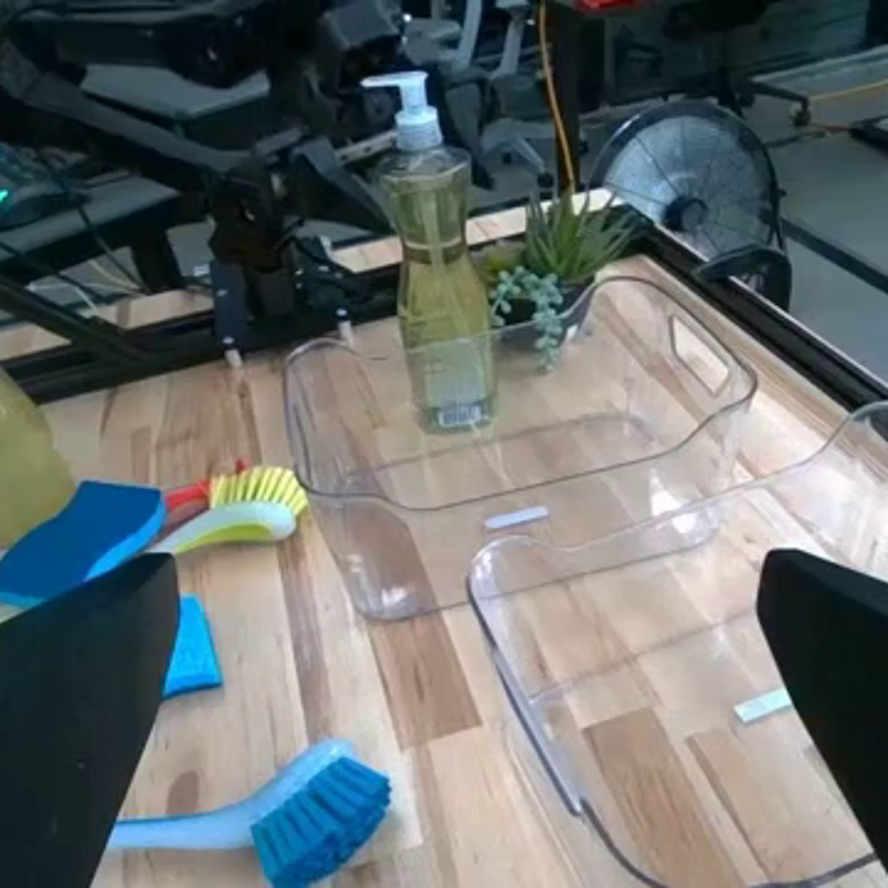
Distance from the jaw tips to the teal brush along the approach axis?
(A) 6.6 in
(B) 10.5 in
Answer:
A
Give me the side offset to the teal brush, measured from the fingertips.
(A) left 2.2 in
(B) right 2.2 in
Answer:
A
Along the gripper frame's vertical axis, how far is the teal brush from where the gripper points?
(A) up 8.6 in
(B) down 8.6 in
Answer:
B
